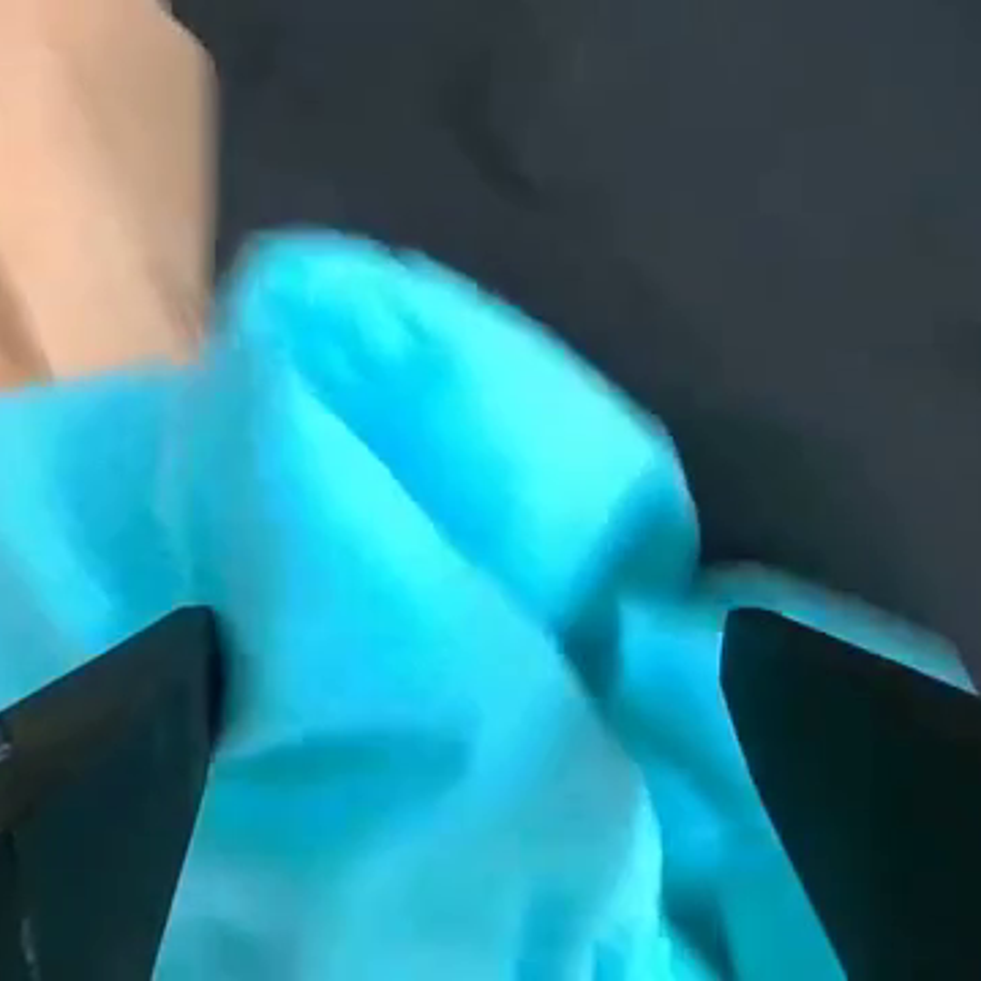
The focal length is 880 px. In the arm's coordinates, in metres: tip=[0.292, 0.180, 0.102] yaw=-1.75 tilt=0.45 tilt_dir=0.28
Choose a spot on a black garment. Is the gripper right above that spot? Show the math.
Black garment: at (870, 216)
Where the gripper would land: (485, 640)
Offset right in the picture ≈ 0.068 m
Offset up in the picture ≈ 0.076 m
Picture right, in the arm's axes = (cos(yaw), sin(yaw)) = (cos(-1.75), sin(-1.75)) = (-0.178, -0.984)
Picture up, in the arm's axes = (-sin(yaw), cos(yaw)) = (0.984, -0.178)
Move = offset right * picture right + offset up * picture up = 0.068 * (-0.178, -0.984) + 0.076 * (0.984, -0.178) = (0.063, -0.080) m
Goal = tip + move = (0.292, 0.180) + (0.063, -0.080) = (0.355, 0.100) m
Distance to move = sqrt(0.063^2 + (-0.080)^2) = 0.102 m
Lined up (within 0.02 m)? 0.102 >= 0.02, so no
